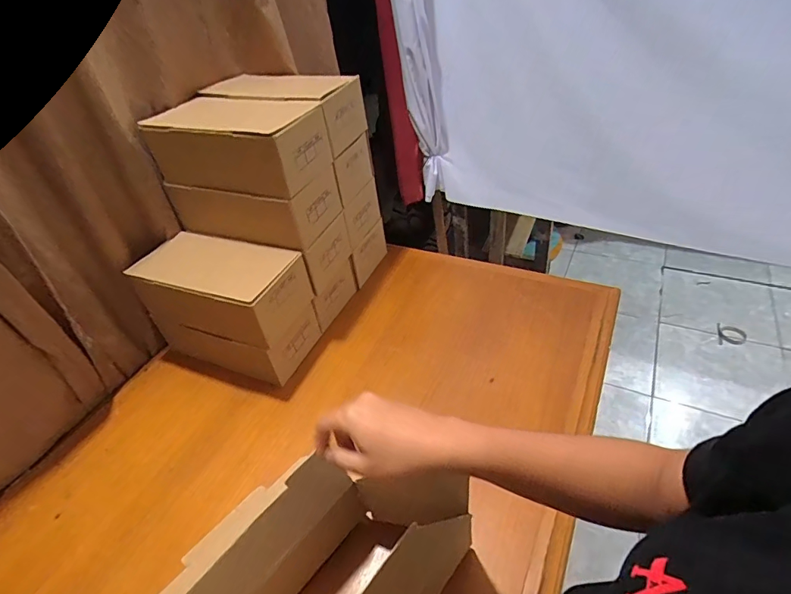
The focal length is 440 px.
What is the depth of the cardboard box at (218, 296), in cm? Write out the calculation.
Edges: (124, 270), (308, 303)
Actual size: about 32.7 cm
Apparent size = sqrt((308 - 124)^2 + (303 - 270)^2) = 187 px
Distance = focal length * actual size / apparent size = 440 * 32.7 / 187 = 76.9 cm
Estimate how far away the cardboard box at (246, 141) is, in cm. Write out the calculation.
Edges: (143, 139), (330, 148)
Actual size: about 31.3 cm
Apparent size = sqrt((330 - 143)^2 + (148 - 139)^2) = 187 px
Distance = focal length * actual size / apparent size = 440 * 31.3 / 187 = 73.6 cm
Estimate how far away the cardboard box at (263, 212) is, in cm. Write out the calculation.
Edges: (181, 222), (342, 206)
Actual size: about 29.4 cm
Apparent size = sqrt((342 - 181)^2 + (222 - 206)^2) = 162 px
Distance = focal length * actual size / apparent size = 440 * 29.4 / 162 = 79.9 cm
